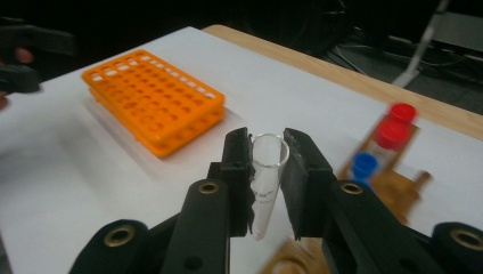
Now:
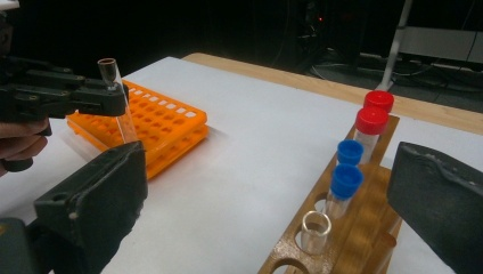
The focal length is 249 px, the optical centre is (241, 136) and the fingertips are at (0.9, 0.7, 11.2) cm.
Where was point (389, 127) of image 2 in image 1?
[407, 138]
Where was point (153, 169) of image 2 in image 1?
[168, 147]
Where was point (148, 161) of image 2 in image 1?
[165, 140]
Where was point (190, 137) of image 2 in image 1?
[207, 118]
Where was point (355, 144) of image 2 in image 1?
[371, 158]
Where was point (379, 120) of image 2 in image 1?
[399, 137]
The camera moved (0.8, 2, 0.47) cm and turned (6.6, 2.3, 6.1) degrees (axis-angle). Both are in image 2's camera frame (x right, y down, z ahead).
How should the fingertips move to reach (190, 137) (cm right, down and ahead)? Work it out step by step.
Match in image 1: (207, 118)
Lens distortion: small
Without the rotation = (207, 118) rotated by (-6.6, -2.3, -6.1) degrees = (197, 151)
Parallax in y = 151 - 137 = 14 px
Pixels from centre = 151 - 136 = 15 px
Depth = (focal length * move down - pixels from centre * move ahead) / parallax = (249 * 2 - 15 * 0.47) / 14 = (498 - 7.05) / 14 = 490.95 / 14 = 35.1 cm
Right of the camera = (x - centre x) * depth / focal length = (190 - 241) * 35.1 / 249 = -7.2 cm
Down from the camera = (y - centre y) * depth / focal length = (137 - 136) * 35.1 / 249 = 0.1 cm
Offset = (right, down, depth) - fingertips = (-7.2, 0.1, 35.1) - (0.9, 0.7, 11.2) = (-8.1, -0.6, 23.9) cm
Between the fingers? no
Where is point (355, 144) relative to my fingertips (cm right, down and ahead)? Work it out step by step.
Match in image 1: (371, 158)
Lens distortion: small
Without the rotation = (371, 158) rotated by (-6.6, -2.3, -6.1) degrees = (363, 173)
Parallax in y = 173 - 144 = 29 px
Pixels from centre = 173 - 136 = 37 px
Depth = (focal length * move down - pixels from centre * move ahead) / parallax = (249 * 2 - 37 * 0.47) / 29 = (498 - 17.39) / 29 = 480.61 / 29 = 16.6 cm
Right of the camera = (x - centre x) * depth / focal length = (355 - 241) * 16.6 / 249 = 7.6 cm
Down from the camera = (y - centre y) * depth / focal length = (144 - 136) * 16.6 / 249 = 0.5 cm
Offset = (right, down, depth) - fingertips = (7.6, 0.5, 16.6) - (0.9, 0.7, 11.2) = (6.7, -0.2, 5.4) cm
Between the fingers? no
